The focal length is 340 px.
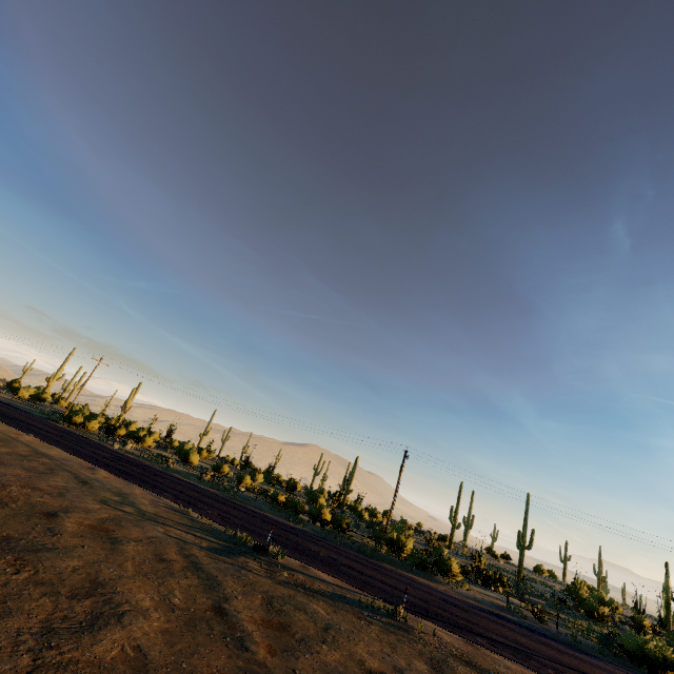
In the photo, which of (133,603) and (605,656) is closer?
(133,603)

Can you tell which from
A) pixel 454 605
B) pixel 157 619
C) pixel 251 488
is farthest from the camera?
pixel 251 488

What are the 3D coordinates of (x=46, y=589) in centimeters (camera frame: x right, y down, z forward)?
(-640, 556, 743)

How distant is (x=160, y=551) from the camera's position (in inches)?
458

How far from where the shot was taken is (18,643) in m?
5.66

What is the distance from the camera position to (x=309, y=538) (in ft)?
71.9

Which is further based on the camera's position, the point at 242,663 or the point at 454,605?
the point at 454,605

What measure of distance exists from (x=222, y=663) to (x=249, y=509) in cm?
1950

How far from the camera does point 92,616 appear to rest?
7066 mm

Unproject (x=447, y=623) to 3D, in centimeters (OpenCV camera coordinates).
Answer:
(464, 1211, 1422)

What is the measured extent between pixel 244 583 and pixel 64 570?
17.6 feet

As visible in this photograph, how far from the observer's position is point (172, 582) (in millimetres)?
9703

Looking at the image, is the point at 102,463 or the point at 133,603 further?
the point at 102,463

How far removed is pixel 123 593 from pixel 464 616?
15.9m

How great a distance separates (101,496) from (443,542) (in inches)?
2200

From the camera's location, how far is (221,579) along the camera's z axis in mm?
11008

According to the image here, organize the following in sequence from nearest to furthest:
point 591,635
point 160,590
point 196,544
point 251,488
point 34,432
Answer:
point 160,590, point 196,544, point 591,635, point 34,432, point 251,488

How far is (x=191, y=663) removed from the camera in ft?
21.9

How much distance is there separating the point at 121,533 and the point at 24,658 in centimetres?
737

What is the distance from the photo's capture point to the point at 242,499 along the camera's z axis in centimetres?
2858

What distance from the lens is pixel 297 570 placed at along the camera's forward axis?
1456 centimetres

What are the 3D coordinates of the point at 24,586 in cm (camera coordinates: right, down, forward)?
(-674, 538, 728)

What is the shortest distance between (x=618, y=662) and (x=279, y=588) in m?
20.9
